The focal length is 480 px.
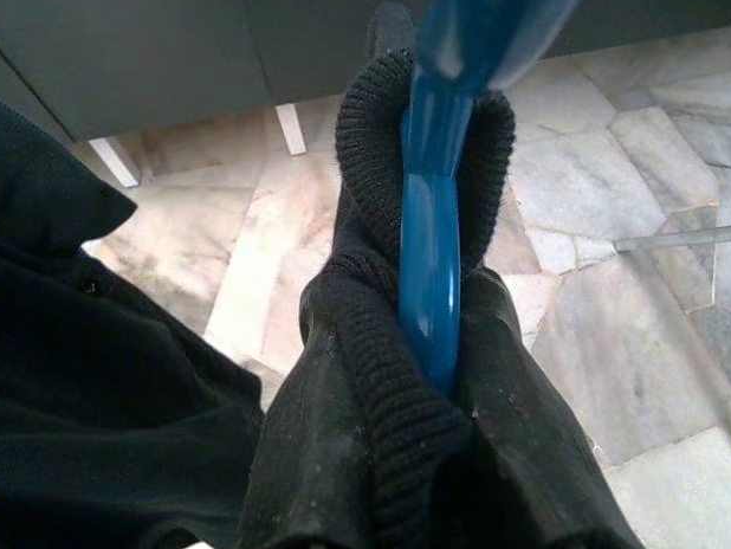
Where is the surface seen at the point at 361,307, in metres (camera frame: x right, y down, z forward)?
(-0.001, 0.005, 0.069)

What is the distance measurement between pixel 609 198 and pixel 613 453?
49.5 centimetres

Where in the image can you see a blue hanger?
(435,246)

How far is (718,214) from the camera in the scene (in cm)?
90.1

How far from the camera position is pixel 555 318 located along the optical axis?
816 mm

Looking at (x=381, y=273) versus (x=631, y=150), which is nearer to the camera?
(x=381, y=273)

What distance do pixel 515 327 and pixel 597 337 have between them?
2.654 ft

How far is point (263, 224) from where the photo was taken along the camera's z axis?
979 mm

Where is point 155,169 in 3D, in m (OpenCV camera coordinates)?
(-0.492, -0.245, 1.110)

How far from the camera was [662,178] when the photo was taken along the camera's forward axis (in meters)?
0.96

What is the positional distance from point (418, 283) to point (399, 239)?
12 mm

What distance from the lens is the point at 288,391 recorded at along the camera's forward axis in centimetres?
6.7

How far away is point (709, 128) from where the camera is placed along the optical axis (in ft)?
3.33

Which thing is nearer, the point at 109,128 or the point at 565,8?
the point at 565,8

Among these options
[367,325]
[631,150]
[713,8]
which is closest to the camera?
[367,325]

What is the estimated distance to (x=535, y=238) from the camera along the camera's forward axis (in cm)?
90.2

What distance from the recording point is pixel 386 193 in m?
0.08

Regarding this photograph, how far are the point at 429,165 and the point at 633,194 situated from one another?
102.5 centimetres
